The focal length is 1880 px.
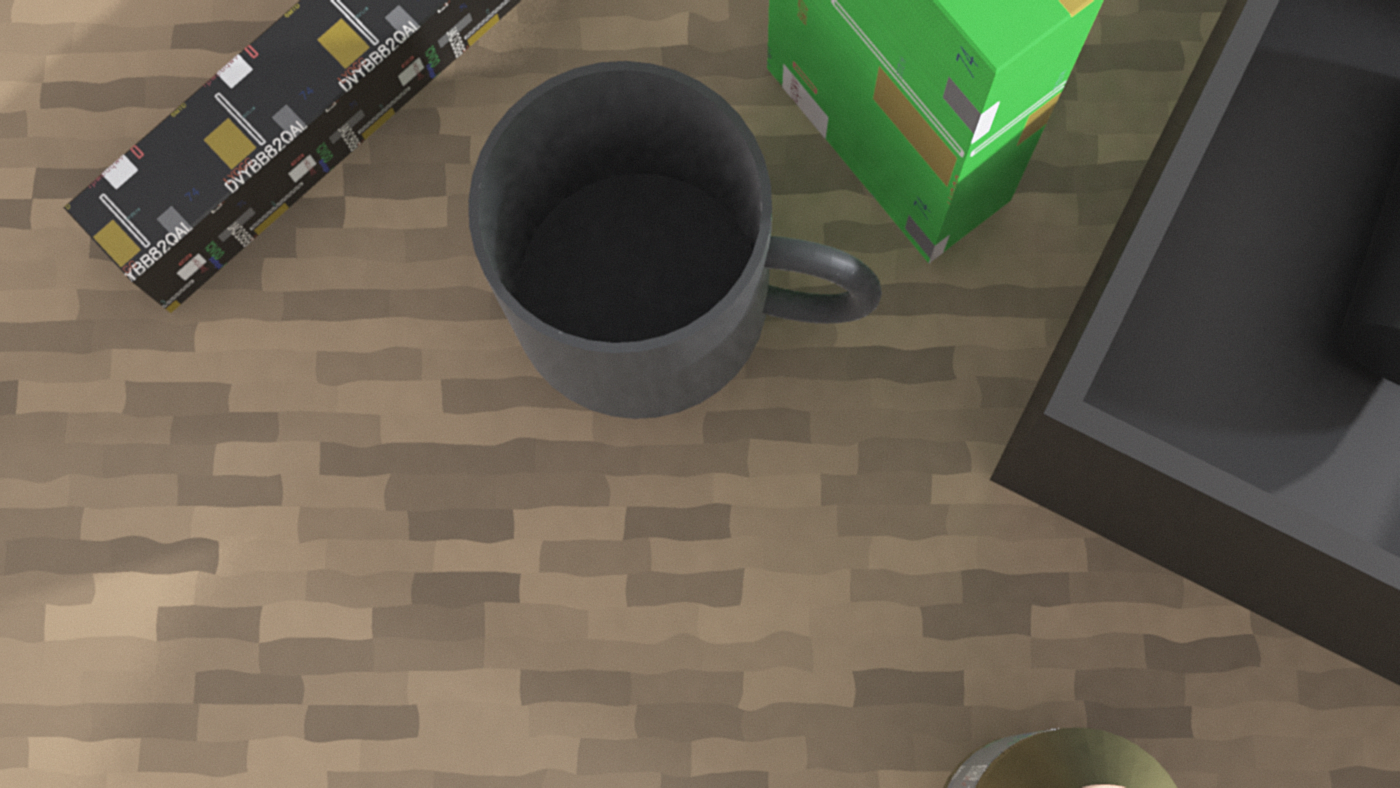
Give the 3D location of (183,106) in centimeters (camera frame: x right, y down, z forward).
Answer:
(-17.2, -9.6, 62.7)

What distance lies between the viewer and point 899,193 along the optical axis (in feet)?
2.06

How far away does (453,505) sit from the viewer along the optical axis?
2.108ft

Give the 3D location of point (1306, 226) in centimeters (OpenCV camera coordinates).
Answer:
(21.0, -5.8, 65.2)

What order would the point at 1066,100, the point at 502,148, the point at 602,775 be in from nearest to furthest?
the point at 502,148, the point at 602,775, the point at 1066,100

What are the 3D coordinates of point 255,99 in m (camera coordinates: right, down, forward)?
(-0.148, -0.098, 0.626)

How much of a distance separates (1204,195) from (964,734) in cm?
20.5

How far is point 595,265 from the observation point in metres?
0.65

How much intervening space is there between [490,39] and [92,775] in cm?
28.9

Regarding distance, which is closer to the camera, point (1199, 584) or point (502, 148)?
point (502, 148)

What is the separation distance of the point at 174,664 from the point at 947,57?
33.1 centimetres

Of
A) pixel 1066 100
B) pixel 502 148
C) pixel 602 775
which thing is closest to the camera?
pixel 502 148

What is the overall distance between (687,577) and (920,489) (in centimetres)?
8.5

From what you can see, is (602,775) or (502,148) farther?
(602,775)

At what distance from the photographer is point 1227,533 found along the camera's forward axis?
0.55 m

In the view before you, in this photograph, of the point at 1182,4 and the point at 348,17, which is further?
the point at 1182,4

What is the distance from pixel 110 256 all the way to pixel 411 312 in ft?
0.34

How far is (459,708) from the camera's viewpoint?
24.76 inches

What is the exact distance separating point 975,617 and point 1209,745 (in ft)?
0.28

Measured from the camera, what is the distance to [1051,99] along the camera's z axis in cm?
55.3

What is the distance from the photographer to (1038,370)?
2.122 ft

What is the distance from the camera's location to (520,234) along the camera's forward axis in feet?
2.09

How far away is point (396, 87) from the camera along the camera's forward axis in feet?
2.15
